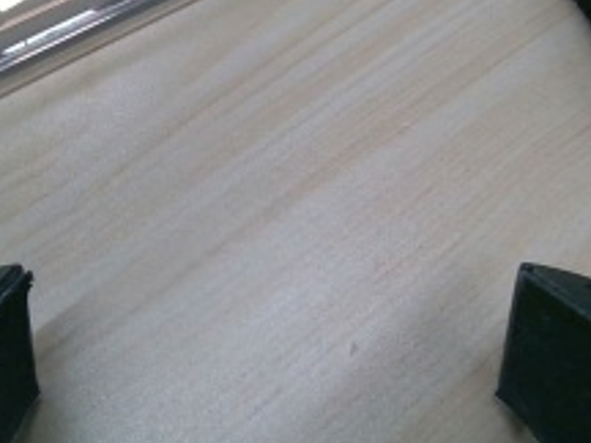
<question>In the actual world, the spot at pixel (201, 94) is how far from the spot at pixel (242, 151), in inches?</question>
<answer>0.7in</answer>
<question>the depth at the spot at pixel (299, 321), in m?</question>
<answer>0.111m</answer>
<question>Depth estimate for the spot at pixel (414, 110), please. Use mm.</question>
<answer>143mm</answer>
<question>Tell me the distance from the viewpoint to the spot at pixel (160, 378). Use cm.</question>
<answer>10.2cm</answer>
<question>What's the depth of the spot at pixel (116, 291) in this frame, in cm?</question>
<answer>11.0cm</answer>
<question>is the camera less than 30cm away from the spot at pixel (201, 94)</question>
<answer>yes</answer>
